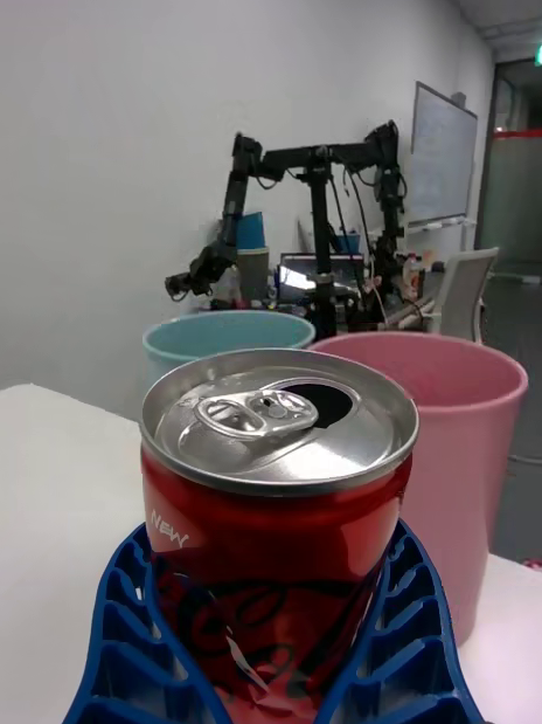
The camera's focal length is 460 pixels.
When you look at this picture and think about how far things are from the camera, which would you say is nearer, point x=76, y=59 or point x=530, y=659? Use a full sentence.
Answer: Comparing how far point x=76, y=59 and point x=530, y=659 are from the camera, the nearer is point x=530, y=659.
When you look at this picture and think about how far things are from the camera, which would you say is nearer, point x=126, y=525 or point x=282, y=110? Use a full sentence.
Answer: Comparing how far point x=126, y=525 and point x=282, y=110 are from the camera, the nearer is point x=126, y=525.
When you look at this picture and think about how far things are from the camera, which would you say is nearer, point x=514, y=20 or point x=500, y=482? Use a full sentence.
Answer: Comparing how far point x=514, y=20 and point x=500, y=482 are from the camera, the nearer is point x=500, y=482.
